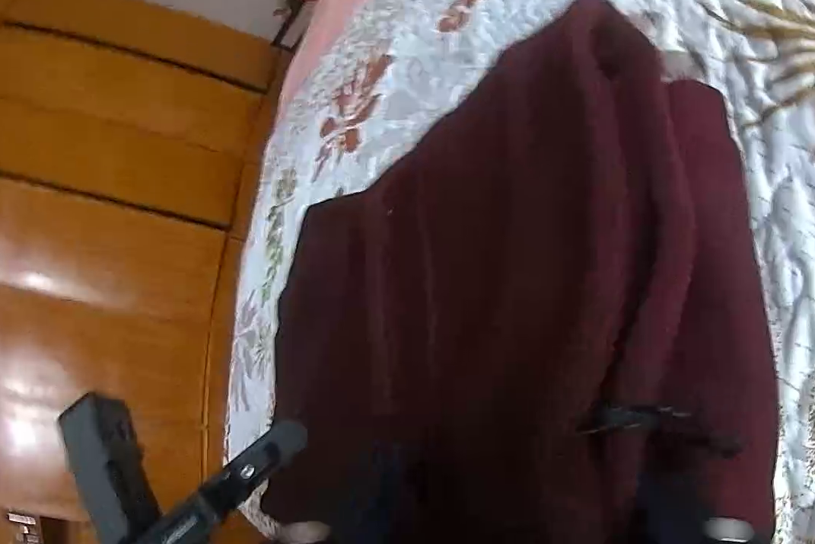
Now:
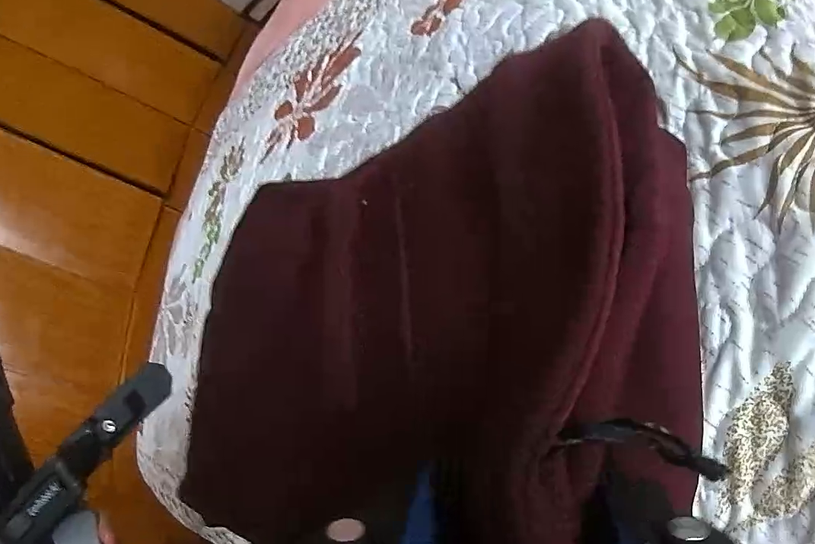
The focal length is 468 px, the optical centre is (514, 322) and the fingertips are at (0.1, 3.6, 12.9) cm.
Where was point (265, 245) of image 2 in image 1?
[315, 265]
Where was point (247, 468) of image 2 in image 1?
[322, 479]
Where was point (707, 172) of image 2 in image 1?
[756, 120]
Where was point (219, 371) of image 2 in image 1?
[289, 387]
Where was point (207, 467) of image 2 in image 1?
[284, 482]
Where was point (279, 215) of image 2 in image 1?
[324, 233]
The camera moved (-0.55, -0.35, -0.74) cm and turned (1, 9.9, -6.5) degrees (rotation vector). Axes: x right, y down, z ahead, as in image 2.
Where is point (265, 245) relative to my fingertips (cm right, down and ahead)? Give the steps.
In image 1: (315, 265)
Lens distortion: too large to triangulate
Depth ≈ 23.7 cm
Right of the camera ≈ -14.2 cm
Down from the camera ≈ -4.4 cm
From the fingertips = (right, down, depth) - fingertips = (-14.2, -4.4, 23.7) - (0.1, 3.6, 12.9) = (-14.3, -8.0, 10.8) cm
Between the fingers? no
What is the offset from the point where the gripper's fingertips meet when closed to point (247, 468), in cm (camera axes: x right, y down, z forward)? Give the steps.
In image 1: (322, 479)
Lens distortion: too large to triangulate
Depth ≈ 19.4 cm
Right of the camera ≈ -13.1 cm
Down from the camera ≈ 7.1 cm
From the fingertips = (right, down, depth) - fingertips = (-13.1, 7.1, 19.4) - (0.1, 3.6, 12.9) = (-13.2, 3.5, 6.5) cm
Between the fingers? no
